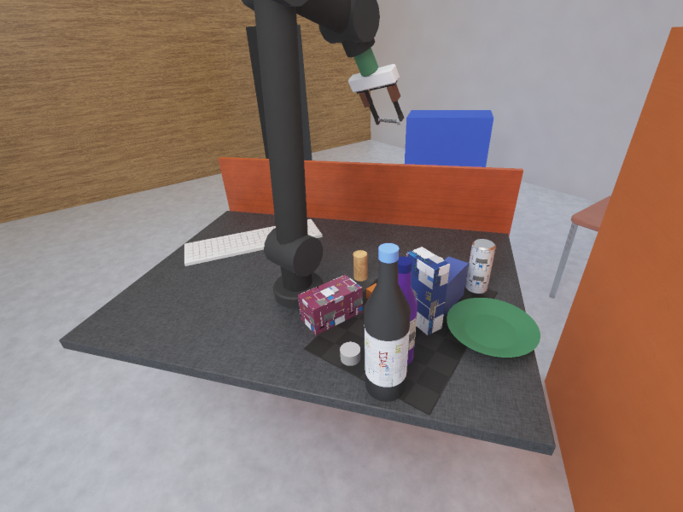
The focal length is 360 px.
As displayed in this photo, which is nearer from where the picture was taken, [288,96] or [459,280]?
[288,96]

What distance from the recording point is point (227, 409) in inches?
55.83

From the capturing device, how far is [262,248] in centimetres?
115.6

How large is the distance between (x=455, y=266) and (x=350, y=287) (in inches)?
9.91

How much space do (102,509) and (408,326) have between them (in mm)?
1211

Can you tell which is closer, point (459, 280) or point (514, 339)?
point (514, 339)

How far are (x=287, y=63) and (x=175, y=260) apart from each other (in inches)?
28.49

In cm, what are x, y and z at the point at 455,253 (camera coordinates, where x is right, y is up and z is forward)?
(34.2, 0.9, 109.2)

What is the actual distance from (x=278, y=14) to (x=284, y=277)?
541 mm

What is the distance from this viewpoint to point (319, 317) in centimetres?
79.8

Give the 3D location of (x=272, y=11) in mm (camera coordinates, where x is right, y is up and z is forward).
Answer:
(-118, 419, 623)

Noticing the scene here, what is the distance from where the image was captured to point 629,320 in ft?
2.89

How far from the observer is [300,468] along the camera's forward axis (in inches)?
47.68

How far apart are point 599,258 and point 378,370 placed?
86.1cm

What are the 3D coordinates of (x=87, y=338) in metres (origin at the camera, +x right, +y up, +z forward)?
(-0.590, -0.191, 0.844)

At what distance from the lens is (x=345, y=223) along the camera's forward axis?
1300 mm

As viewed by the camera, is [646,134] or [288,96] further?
[646,134]

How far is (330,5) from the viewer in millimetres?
724

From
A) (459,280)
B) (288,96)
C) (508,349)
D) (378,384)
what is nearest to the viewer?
(378,384)

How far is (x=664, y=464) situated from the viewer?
2.304 feet

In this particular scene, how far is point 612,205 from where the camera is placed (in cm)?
103.6

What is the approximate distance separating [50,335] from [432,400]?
201.3cm

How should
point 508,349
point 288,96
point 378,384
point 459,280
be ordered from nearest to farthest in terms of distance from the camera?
point 378,384 → point 288,96 → point 508,349 → point 459,280
